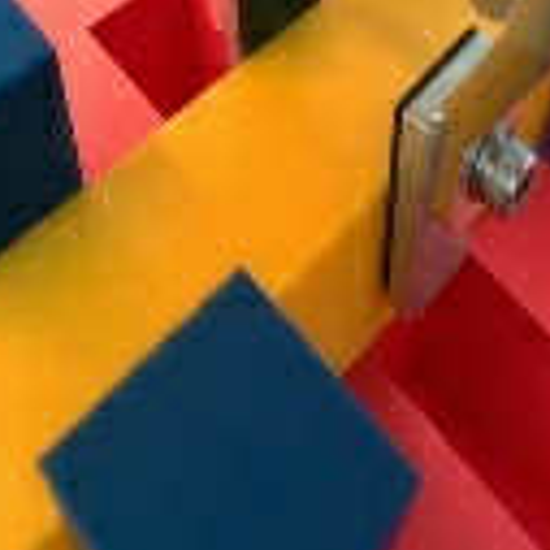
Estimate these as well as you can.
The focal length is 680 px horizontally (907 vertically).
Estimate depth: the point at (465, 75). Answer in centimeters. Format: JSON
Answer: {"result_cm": 11.1}
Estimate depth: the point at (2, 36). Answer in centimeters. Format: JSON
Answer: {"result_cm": 10.3}
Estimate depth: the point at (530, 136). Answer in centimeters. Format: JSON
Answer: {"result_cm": 16.6}
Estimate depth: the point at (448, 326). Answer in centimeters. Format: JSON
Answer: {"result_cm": 17.6}
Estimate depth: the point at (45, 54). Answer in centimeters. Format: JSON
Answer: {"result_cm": 10.3}
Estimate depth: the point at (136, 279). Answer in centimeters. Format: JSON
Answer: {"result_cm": 11.0}
